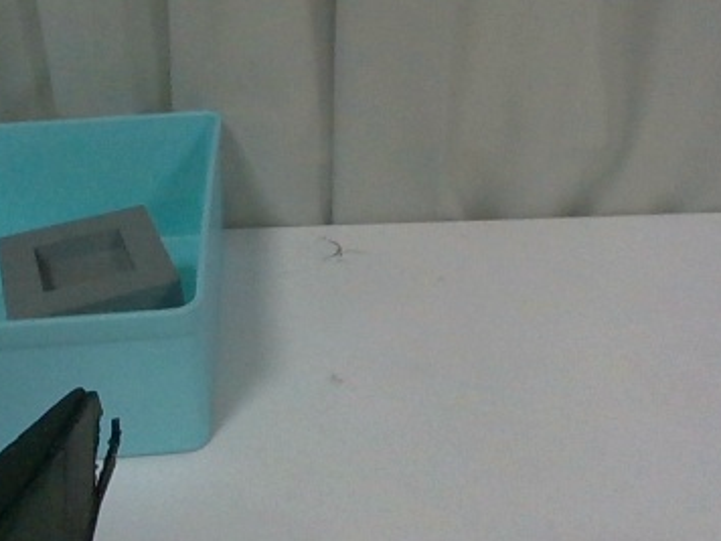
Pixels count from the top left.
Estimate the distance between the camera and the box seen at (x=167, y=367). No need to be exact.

0.40 metres.

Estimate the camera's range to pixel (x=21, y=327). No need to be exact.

0.37 metres.

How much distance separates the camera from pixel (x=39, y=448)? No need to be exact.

0.09 metres.

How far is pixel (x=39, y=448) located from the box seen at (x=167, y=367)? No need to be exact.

0.32 metres.

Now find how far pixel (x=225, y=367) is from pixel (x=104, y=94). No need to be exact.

0.21 metres.

